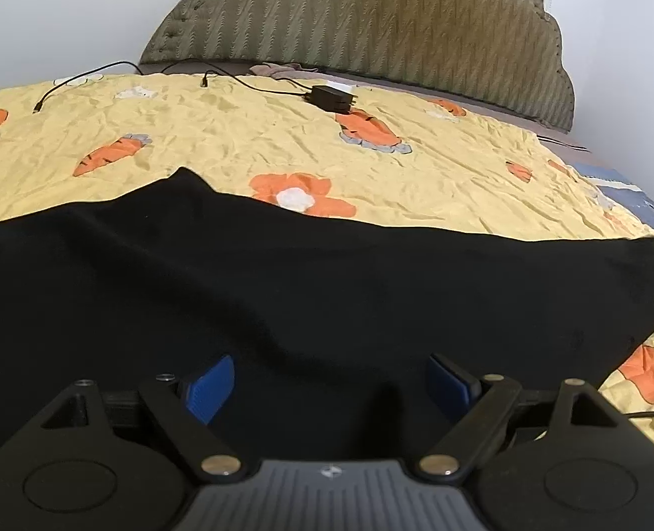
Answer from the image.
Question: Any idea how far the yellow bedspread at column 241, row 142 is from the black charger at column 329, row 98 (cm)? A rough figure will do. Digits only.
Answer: 25

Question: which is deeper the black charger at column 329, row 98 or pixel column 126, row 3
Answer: pixel column 126, row 3

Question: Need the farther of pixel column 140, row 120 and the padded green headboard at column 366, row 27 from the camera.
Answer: padded green headboard at column 366, row 27

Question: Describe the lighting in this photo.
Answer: The scene is brightly and fairly evenly lit, with only soft shadows.

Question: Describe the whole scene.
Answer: A bed with a padded headboard is covered by a wrinkled yellow bedspread with an orange floral pattern. A large piece of black fabric is spread across the near part of the bed, and a black adapter with a cable lies further back. The dark gripper, with blue pads on its fingers, is visible at the bottom.

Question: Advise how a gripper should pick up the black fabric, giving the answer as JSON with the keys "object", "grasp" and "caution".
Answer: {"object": "black fabric", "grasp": "pinch a raised fold or an edge between the fingers and lift slowly", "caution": "avoid catching the bedspread underneath"}

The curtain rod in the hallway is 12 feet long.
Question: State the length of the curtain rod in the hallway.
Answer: The curtain rod in the hallway is 12 feet long.

